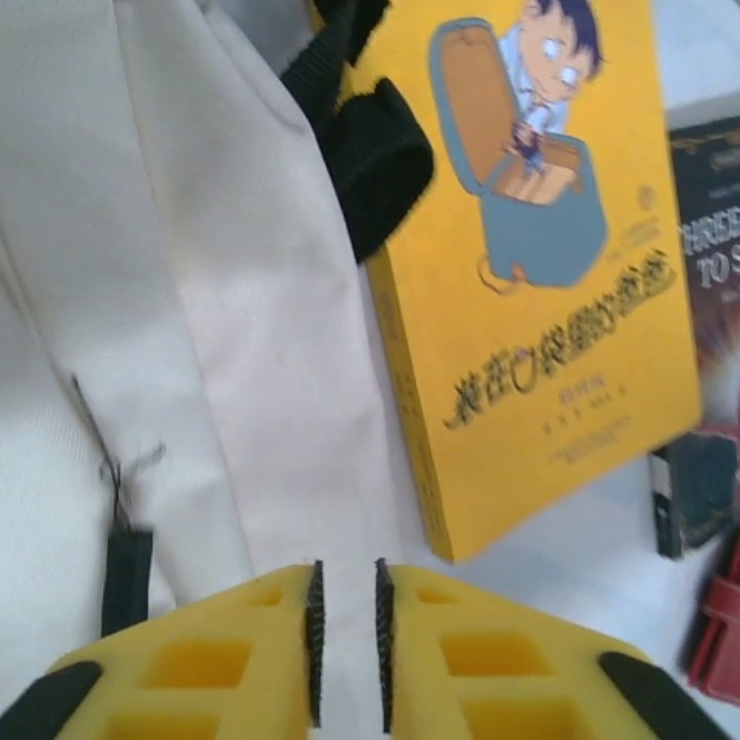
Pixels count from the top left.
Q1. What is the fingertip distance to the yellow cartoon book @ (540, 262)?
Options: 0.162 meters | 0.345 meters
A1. 0.162 meters

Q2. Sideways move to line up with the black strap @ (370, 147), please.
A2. 0.005 meters right

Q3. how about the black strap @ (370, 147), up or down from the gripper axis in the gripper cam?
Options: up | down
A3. up

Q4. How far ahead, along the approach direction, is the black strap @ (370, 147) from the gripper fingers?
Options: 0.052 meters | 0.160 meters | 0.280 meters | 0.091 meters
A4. 0.091 meters

